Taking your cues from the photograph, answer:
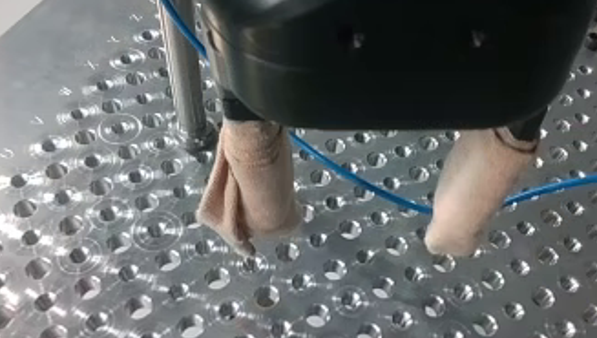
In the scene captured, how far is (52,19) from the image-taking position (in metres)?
0.293

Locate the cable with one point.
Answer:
(364,183)

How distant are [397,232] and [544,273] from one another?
62 mm

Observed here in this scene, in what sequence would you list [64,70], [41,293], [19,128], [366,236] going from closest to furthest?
[41,293]
[366,236]
[19,128]
[64,70]

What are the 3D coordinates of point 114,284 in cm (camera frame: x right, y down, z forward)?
(-6.7, 4.2, 20.7)

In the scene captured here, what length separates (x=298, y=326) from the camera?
7.87 inches

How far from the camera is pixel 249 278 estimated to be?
21.1cm

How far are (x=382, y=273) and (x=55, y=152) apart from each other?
0.145 m

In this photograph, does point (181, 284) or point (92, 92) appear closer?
point (181, 284)

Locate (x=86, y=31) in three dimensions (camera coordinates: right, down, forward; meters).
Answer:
(-0.106, -0.069, 0.290)

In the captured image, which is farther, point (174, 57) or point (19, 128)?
point (19, 128)

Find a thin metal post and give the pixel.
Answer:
[179,46]

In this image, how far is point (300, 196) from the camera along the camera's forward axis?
0.236 metres

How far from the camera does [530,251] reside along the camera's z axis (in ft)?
0.741

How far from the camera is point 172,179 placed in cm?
23.7

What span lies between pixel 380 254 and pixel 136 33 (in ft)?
0.560

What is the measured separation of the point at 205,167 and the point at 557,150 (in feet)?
0.551

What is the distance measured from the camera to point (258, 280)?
21.0 cm

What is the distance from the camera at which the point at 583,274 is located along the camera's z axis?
0.220 metres
